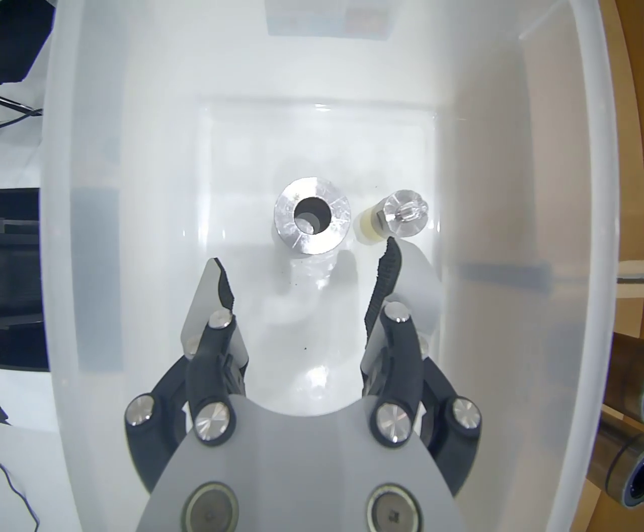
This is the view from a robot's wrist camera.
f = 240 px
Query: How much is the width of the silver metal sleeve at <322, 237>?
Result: Roughly 3.8 centimeters
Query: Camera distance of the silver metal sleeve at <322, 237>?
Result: Roughly 11.8 centimeters
